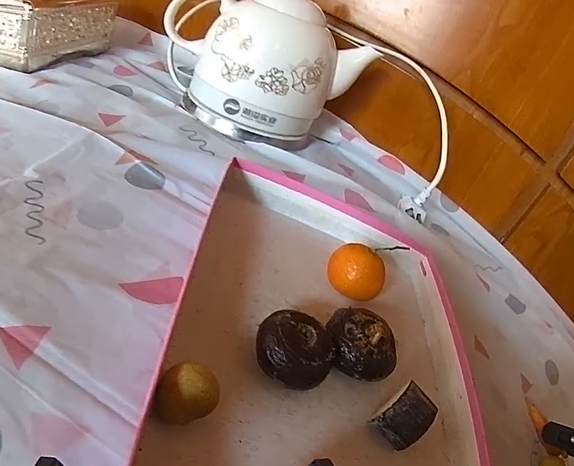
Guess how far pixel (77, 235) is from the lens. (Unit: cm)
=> roughly 23.0 cm
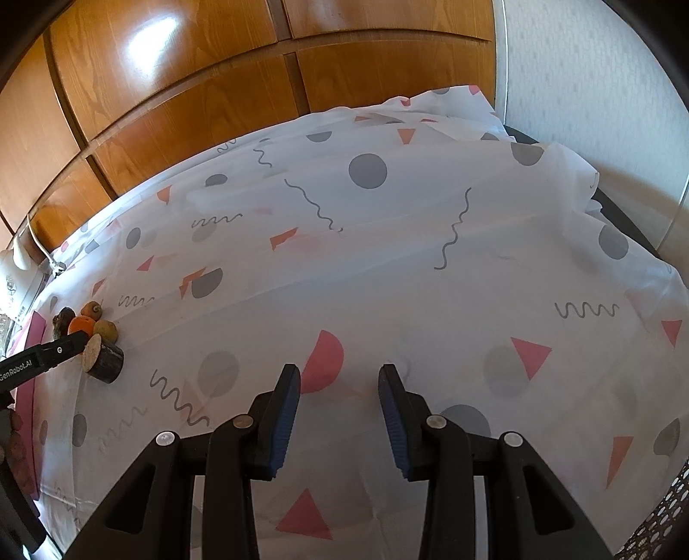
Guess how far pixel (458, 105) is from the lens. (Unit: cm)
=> roughly 26.4 cm
